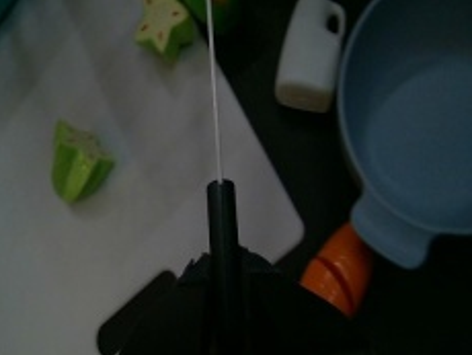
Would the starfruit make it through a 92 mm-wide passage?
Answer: yes
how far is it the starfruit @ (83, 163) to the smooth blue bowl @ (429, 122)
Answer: around 256 mm
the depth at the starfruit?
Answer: around 260 mm
